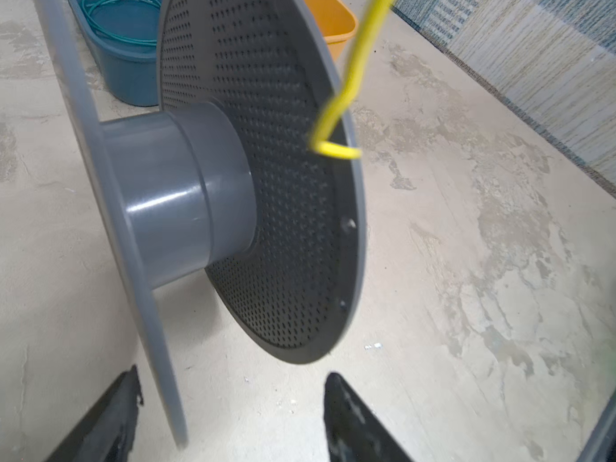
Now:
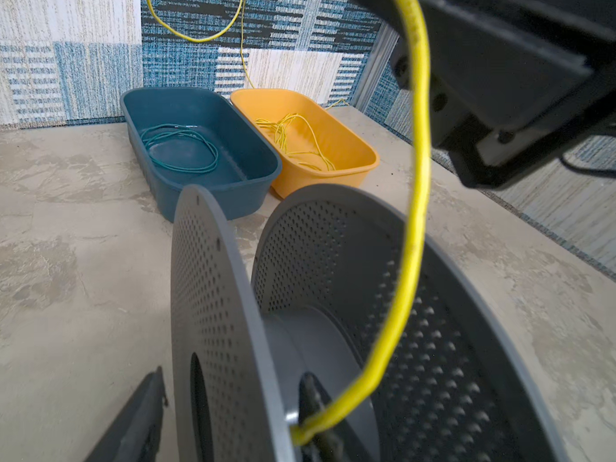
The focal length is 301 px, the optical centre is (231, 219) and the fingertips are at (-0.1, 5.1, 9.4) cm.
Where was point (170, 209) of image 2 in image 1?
[117, 84]
